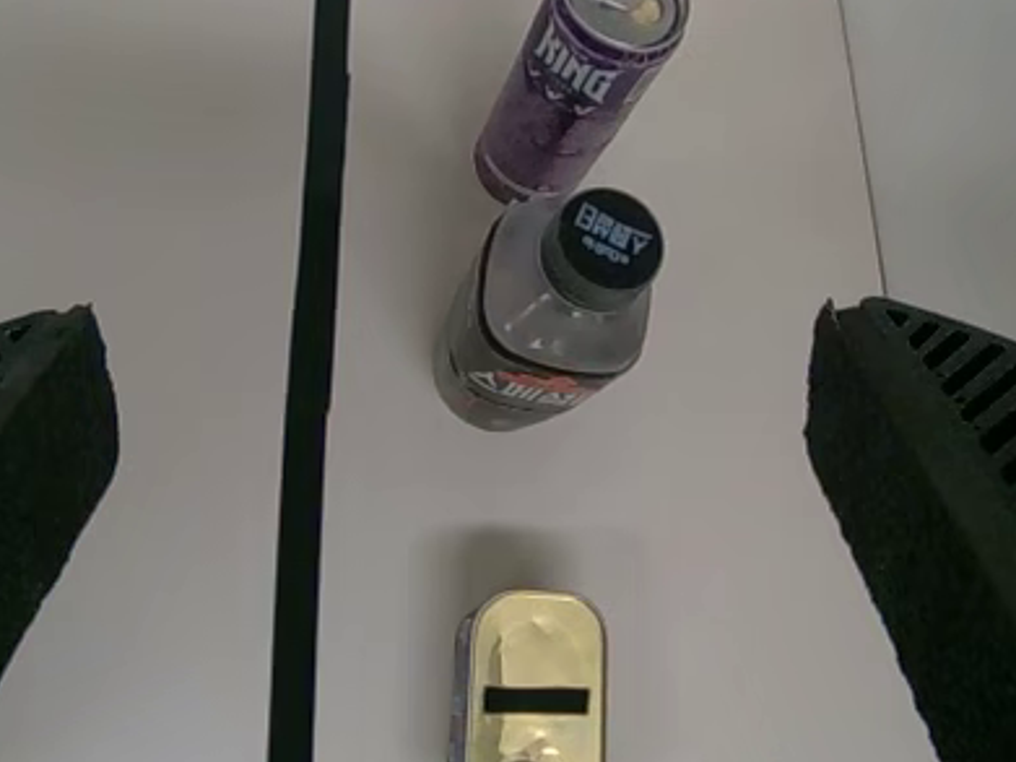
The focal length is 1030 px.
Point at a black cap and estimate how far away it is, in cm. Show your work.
Location: (604, 243)
Opposite edges: (559, 291), (643, 207)
Apparent size = sqrt((643 - 559)**2 + (291 - 207)**2) = 119 px
True size ~ 4.1 cm
Distance = focal length * true size / apparent size = 1030 * 4.1 / 119 = 35.5 cm
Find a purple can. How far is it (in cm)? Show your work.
Location: (611, 19)
Opposite edges: (524, 48), (633, 103)
Apparent size = sqrt((633 - 524)**2 + (103 - 48)**2) = 122 px
True size ~ 5.1 cm
Distance = focal length * true size / apparent size = 1030 * 5.1 / 122 = 43.1 cm
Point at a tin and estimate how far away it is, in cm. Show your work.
Location: (528, 656)
Opposite edges: (450, 730), (604, 730)
Apparent size = 604 - 450 = 154 px
True size ~ 6.1 cm
Distance = focal length * true size / apparent size = 1030 * 6.1 / 154 = 40.8 cm
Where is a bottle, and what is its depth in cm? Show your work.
Location: (546, 321)
Opposite edges: (465, 276), (640, 344)
Apparent size = sqrt((640 - 465)**2 + (344 - 276)**2) = 188 px
True size ~ 7.2 cm
Distance = focal length * true size / apparent size = 1030 * 7.2 / 188 = 39.4 cm
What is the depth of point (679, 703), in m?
0.460
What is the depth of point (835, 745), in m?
0.472
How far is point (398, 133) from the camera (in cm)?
52.6
